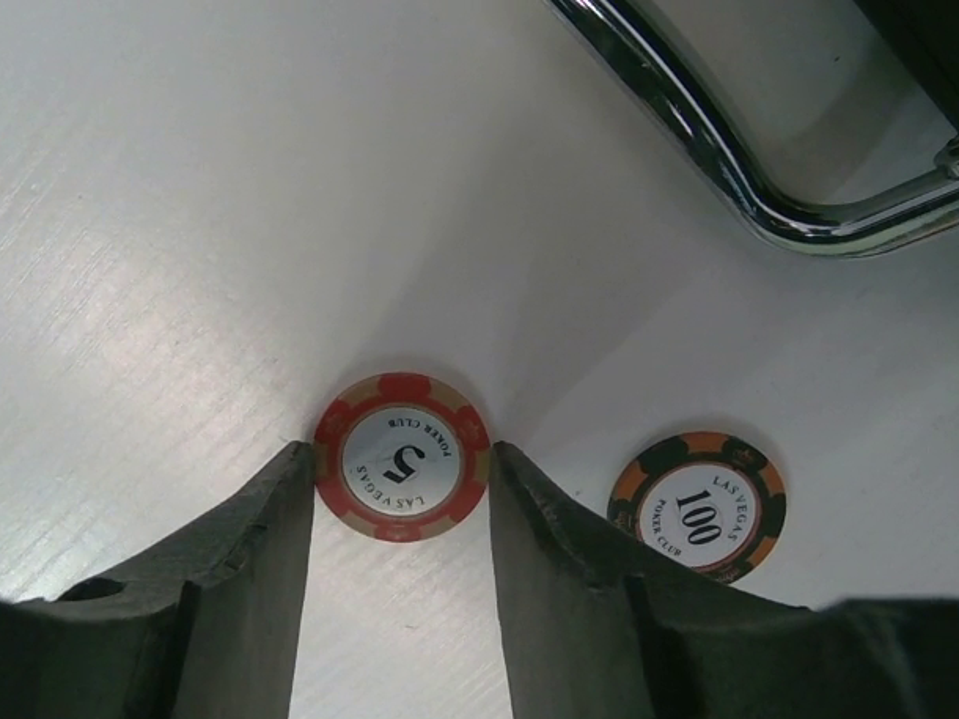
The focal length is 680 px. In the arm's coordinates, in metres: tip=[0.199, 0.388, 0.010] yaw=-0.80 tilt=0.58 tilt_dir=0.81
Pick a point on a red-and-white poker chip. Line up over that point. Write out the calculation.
Red-and-white poker chip: pixel (401, 433)
Going straight down, the gripper lands at: (402, 454)
Gap right in the picture ≈ 0.000 m
Gap up in the picture ≈ 0.004 m
Picture right, in the arm's axes = (cos(yaw), sin(yaw)) = (cos(-0.80), sin(-0.80)) = (0.697, -0.717)
Picture up, in the arm's axes = (-sin(yaw), cos(yaw)) = (0.717, 0.697)
Move = gap right × picture right + gap up × picture up = 0.000 × (0.697, -0.717) + 0.004 × (0.717, 0.697) = (0.003, 0.003) m
New position = tip + move = (0.199, 0.388) + (0.003, 0.003) = (0.202, 0.391) m
Length of the move = √(0.003² + 0.003²) = 0.004 m
Lined up before the move (within 0.02 m)? 0.004 < 0.02, so yes
